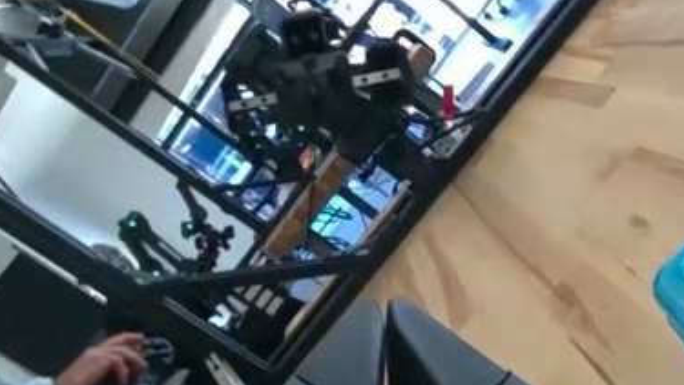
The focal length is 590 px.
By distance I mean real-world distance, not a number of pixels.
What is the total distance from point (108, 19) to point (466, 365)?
185.30 inches

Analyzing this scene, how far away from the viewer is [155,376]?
3.269 ft

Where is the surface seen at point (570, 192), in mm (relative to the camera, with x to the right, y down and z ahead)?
(186, 0, 484)

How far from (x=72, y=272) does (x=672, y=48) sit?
0.692 metres

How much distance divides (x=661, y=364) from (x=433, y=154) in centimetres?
48.7

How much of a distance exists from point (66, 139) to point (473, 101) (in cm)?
335.7

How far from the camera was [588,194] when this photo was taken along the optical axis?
0.458m

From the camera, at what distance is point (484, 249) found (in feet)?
1.799

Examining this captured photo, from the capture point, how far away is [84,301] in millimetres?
2783

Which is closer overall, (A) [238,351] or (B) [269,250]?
(A) [238,351]

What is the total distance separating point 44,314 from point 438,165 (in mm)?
2547

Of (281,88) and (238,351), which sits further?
(238,351)

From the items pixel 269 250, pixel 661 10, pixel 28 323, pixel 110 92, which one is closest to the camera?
pixel 661 10

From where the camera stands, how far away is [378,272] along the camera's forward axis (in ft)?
2.496

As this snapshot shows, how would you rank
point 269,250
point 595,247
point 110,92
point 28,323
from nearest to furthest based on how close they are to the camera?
point 595,247, point 269,250, point 28,323, point 110,92

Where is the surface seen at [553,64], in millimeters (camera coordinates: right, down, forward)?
(244, -146, 693)

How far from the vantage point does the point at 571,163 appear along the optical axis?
0.511 metres

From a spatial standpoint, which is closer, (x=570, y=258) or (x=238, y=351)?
(x=570, y=258)

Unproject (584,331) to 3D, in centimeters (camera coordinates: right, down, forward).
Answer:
(14.9, 8.5, 35.9)

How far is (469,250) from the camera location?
1.877 feet

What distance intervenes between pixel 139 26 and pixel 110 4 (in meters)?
0.233

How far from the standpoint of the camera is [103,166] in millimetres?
3580

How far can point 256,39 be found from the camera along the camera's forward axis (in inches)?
23.93
